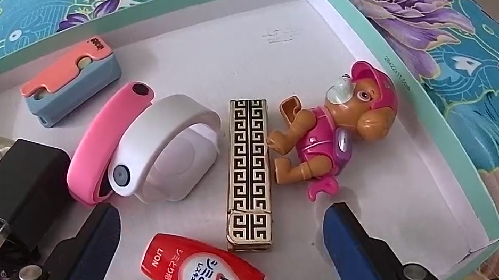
Set the gripper width for the patterned case: how wide is it?
a. 1.9cm
b. 3.4cm
Answer: a
Range to the patterned case?
a. 14.8cm
b. 30.0cm
Answer: a
What depth would a depth sensor at the camera report for the toy pup?
a. 21.6cm
b. 14.9cm
Answer: b
In the actual world, the patterned case at [248, 194] is how far from the toy pup at [361, 105]?
a. 7.0cm
b. 13.0cm
Answer: a
